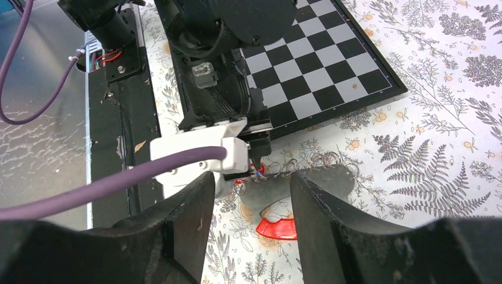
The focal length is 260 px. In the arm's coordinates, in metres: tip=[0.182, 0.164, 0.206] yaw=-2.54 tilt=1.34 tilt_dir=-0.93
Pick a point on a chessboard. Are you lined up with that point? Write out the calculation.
Chessboard: at (321, 73)
Going straight down, the gripper lands at: (280, 227)
Error right in the picture: about 0.075 m
Error up in the picture: about 0.220 m
Picture right, in the arm's axes = (cos(yaw), sin(yaw)) = (cos(-2.54), sin(-2.54)) = (-0.824, -0.566)
Picture up, in the arm's axes = (-sin(yaw), cos(yaw)) = (0.566, -0.824)
Move = error right * picture right + error up * picture up = 0.075 * (-0.824, -0.566) + 0.220 * (0.566, -0.824) = (0.063, -0.224) m
New position = tip + move = (0.182, 0.164) + (0.063, -0.224) = (0.245, -0.060) m
Length of the move = sqrt(0.063^2 + (-0.224)^2) = 0.233 m
Lined up (within 0.02 m)? 0.233 >= 0.02, so no
